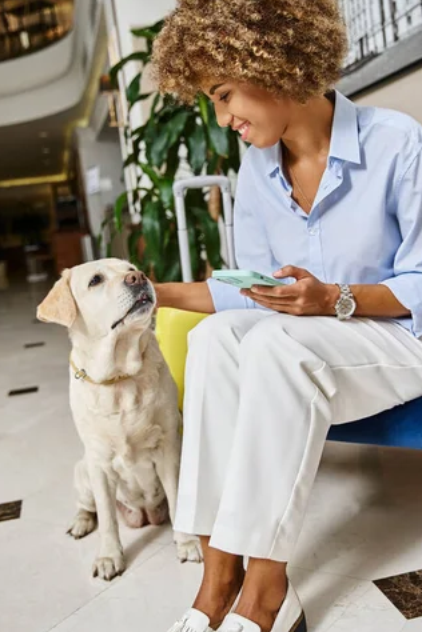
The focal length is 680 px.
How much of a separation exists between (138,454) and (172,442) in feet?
0.32

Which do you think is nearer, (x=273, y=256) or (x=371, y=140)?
(x=371, y=140)

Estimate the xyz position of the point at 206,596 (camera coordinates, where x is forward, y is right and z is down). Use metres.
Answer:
(1.34, -0.01, 0.56)

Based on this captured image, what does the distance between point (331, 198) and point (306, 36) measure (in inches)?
13.8

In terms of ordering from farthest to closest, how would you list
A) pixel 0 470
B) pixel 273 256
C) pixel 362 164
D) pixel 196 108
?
pixel 196 108, pixel 0 470, pixel 273 256, pixel 362 164

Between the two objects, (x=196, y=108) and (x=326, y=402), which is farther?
(x=196, y=108)

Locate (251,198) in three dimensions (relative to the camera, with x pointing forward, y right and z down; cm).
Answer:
(172, 10, -30)

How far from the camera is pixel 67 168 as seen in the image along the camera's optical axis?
23412 mm

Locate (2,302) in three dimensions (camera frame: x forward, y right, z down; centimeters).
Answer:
(1085, -332, -22)

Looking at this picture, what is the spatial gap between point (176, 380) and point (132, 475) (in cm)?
42

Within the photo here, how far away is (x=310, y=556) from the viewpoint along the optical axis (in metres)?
1.72

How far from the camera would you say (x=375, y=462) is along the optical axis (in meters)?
2.33

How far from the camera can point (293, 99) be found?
1510 mm

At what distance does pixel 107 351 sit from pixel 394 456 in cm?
120

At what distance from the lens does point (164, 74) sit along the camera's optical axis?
158 centimetres

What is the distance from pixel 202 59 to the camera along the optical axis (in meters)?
1.46

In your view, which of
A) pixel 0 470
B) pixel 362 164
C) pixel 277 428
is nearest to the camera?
pixel 277 428

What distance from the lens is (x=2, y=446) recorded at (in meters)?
3.06

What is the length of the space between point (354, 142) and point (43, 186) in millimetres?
25209

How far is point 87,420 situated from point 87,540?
0.49 meters

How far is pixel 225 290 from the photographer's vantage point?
1730 millimetres

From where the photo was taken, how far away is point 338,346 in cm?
135

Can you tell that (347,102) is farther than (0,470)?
No
